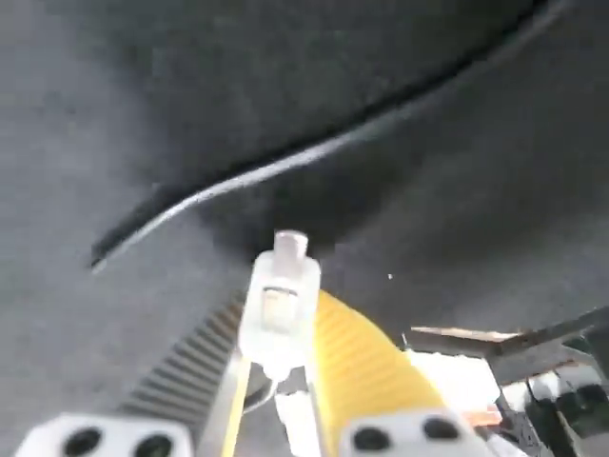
Input: Estimate the real-world distance between the spot at pixel (419, 306) and the spot at pixel (29, 304). A rough figure will do. Spell it out.
Output: twelve centimetres
Input: Quick one: depth of the spot at pixel (122, 45)? A rough figure will do. Spell it out.
Output: seven centimetres
Input: Looking at this photo, what's the depth of the spot at pixel (448, 55)? A rough figure will do. Spell it out.
Output: eight centimetres
Input: Give an estimate of the distance between the spot at pixel (36, 75) and the spot at pixel (448, 55). A rough figure will do. Spell it out.
Output: seven centimetres
Input: From where this photo was taken, how far away is the spot at pixel (36, 75)? A rough figure will do. Spell it out.
Output: seven centimetres
Input: The spot at pixel (29, 304) vs the spot at pixel (380, 360): is the first one farther from the camera?
Output: yes
Input: Is the spot at pixel (419, 306) farther from the camera than the spot at pixel (15, 72)?
Output: yes
Input: Quick check: how far is the spot at pixel (380, 360) from the spot at pixel (122, 45)? A rough figure will do. Spell it out.
Output: eight centimetres
